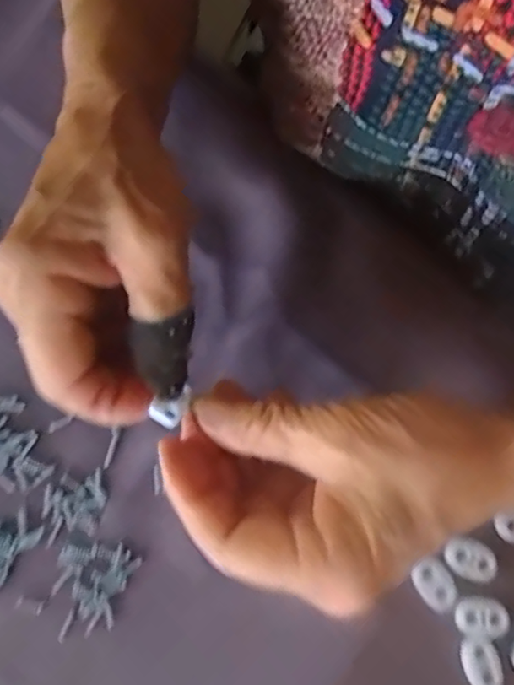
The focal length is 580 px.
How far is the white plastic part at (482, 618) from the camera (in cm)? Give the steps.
Endpoints: (454, 618), (509, 618)
Physical size ≈ 2.4 cm
Size in the image = 509 - 454 = 55 px
Depth = focal length · physical size / size in the image = 580 · 2.4 / 55 = 25.3 cm
